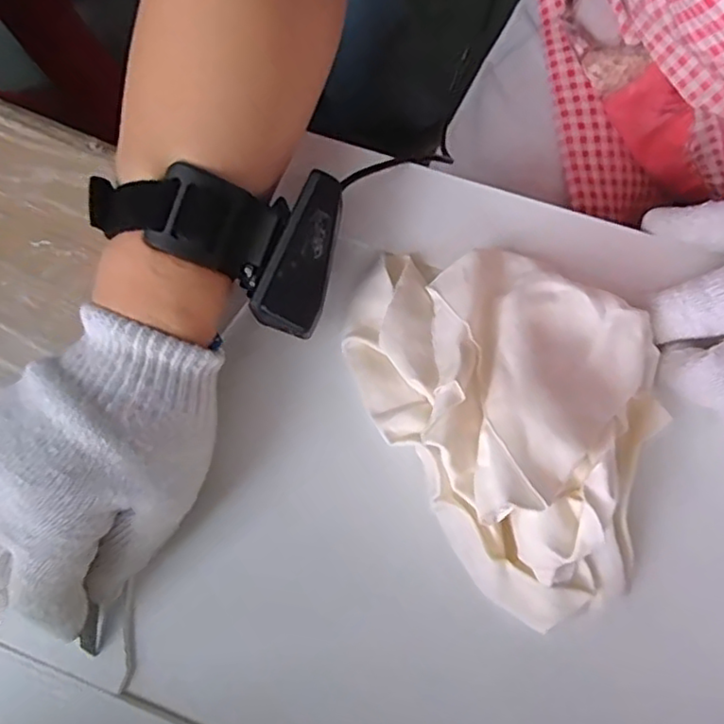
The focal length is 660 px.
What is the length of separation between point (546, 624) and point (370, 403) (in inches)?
4.73

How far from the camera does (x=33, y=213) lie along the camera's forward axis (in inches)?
14.94

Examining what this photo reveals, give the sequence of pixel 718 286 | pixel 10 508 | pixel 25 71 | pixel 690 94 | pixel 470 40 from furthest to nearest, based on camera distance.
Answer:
pixel 25 71 → pixel 470 40 → pixel 690 94 → pixel 718 286 → pixel 10 508

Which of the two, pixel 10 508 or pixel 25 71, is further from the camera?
pixel 25 71

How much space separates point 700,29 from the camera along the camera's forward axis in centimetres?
26.7

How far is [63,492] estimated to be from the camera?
0.810 ft

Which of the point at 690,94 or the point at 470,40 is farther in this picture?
the point at 470,40

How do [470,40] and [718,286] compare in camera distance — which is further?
[470,40]

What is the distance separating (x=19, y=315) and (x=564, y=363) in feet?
0.966

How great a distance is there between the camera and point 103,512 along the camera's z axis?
0.841ft

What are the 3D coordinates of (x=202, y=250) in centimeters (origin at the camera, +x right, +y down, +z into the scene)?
(-6.5, -4.5, 26.7)

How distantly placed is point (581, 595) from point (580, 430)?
74 mm

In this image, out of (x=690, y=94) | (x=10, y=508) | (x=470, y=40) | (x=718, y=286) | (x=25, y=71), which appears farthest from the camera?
(x=25, y=71)

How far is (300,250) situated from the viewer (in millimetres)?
288

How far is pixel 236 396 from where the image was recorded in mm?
325

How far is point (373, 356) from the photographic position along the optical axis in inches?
12.44

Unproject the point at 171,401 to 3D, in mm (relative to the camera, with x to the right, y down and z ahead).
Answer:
(-78, 16, 269)

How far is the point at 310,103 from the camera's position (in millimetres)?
295

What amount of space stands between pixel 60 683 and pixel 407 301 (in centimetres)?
23.8

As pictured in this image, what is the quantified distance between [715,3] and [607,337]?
0.428 feet

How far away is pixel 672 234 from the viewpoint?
1.041 feet

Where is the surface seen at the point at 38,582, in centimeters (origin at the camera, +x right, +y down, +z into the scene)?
(-12.3, 8.4, 25.0)

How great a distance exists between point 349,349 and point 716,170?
266 mm
